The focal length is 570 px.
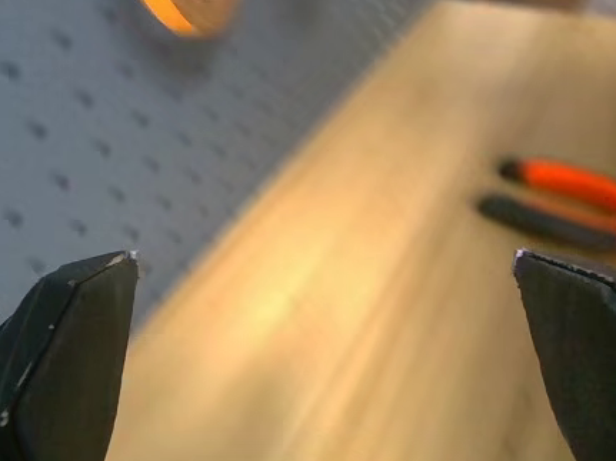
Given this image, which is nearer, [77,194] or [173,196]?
[77,194]

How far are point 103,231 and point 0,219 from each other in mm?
60

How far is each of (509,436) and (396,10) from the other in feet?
1.35

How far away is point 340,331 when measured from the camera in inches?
11.44

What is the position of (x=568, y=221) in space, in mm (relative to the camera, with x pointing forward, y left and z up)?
(318, -144, 5)

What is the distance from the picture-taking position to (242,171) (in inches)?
14.71

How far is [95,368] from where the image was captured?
3.12 inches

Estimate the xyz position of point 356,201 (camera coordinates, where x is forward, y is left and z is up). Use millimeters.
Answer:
(358, -30, 18)

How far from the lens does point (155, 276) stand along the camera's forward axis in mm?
313

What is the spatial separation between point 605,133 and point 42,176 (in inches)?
13.99

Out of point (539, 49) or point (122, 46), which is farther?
point (539, 49)

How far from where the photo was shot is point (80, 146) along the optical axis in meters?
0.24

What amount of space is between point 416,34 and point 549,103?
0.15 m

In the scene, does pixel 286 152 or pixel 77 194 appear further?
pixel 286 152

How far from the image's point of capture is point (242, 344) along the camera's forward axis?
0.29m

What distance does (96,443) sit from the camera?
0.257 ft

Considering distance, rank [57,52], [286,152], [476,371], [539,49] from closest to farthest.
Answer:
[57,52] → [476,371] → [286,152] → [539,49]

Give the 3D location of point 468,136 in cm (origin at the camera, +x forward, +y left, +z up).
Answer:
(40.1, -11.2, 6.6)

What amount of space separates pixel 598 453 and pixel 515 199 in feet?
0.89

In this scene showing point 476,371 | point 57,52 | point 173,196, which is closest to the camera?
point 57,52

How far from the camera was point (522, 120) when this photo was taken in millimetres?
410

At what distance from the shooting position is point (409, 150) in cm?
39.2

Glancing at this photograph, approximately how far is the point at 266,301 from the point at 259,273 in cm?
2.1
